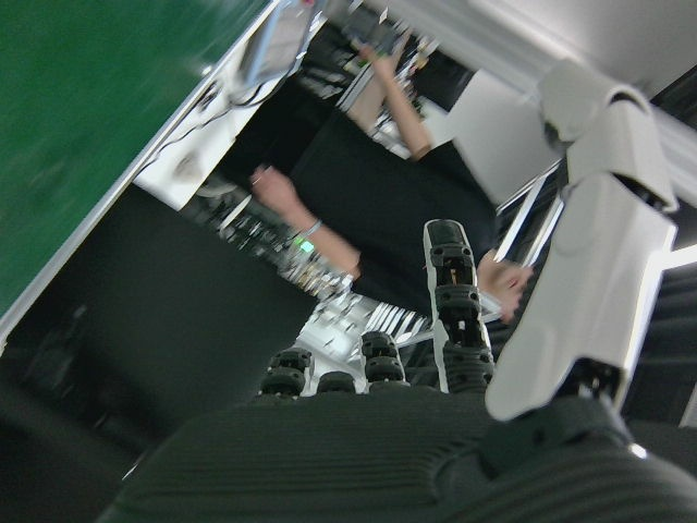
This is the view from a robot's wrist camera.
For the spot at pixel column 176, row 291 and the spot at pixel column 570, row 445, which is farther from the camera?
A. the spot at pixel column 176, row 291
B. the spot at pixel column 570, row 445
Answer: A. the spot at pixel column 176, row 291
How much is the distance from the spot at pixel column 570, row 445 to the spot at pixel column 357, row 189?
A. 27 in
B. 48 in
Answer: B. 48 in
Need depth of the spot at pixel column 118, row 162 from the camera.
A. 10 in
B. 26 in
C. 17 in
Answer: A. 10 in
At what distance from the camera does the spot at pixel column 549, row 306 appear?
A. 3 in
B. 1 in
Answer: A. 3 in
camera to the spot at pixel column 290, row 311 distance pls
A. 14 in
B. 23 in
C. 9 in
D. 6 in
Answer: B. 23 in
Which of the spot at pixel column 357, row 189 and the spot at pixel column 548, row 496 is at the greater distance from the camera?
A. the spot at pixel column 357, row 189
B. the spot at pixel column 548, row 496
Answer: A. the spot at pixel column 357, row 189
